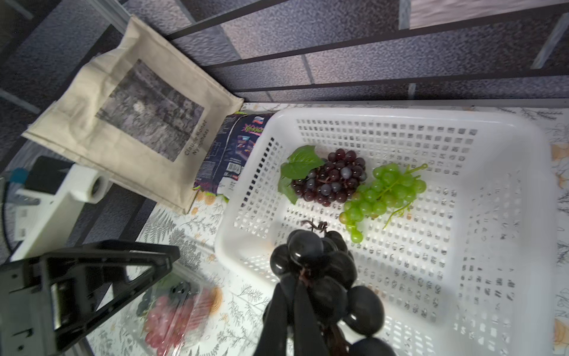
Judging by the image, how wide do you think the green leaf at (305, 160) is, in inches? 2.6 in
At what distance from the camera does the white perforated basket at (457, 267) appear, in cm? 25.1 cm or so.
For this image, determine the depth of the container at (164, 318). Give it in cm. The camera is 34.1 cm from the container at (164, 318).
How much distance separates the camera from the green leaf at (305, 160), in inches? About 13.9 in from the camera.
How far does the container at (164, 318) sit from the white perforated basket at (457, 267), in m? Approximately 0.450 m.
